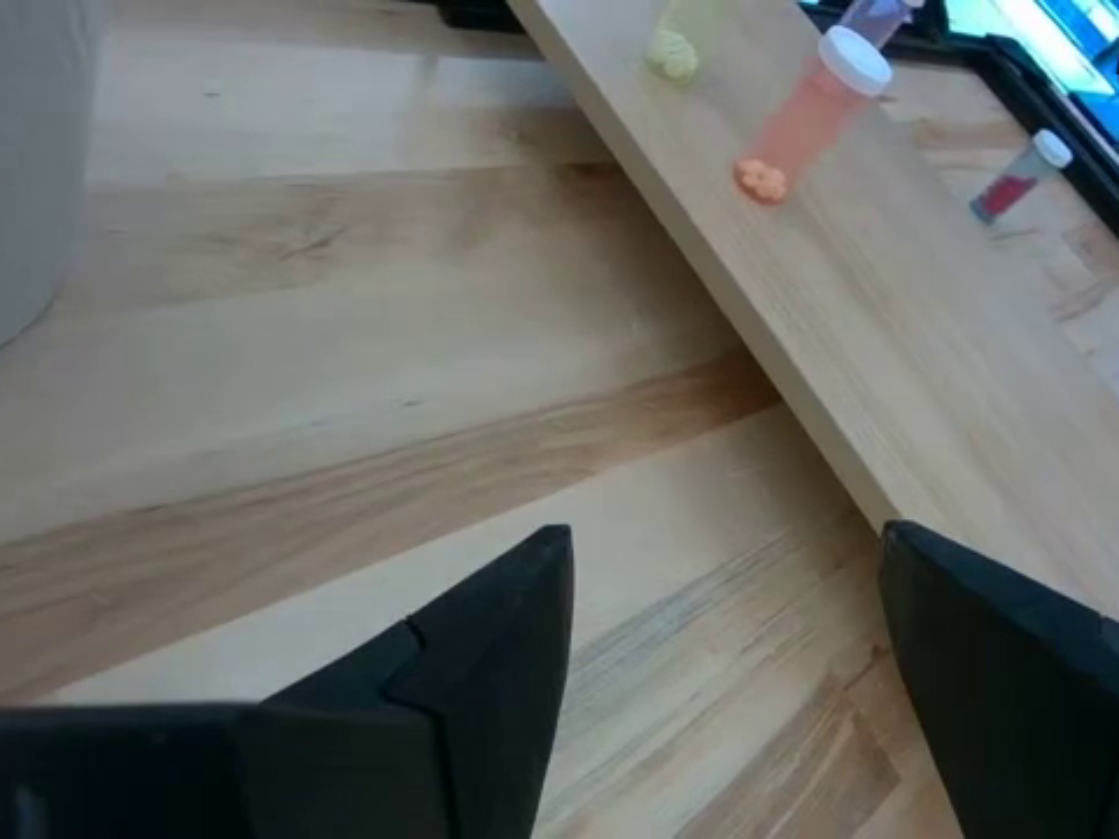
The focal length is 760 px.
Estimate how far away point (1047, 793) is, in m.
0.068
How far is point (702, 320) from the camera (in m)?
0.312
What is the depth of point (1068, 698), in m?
0.064
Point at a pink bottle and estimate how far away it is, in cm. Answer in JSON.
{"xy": [849, 73], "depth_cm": 25.0}
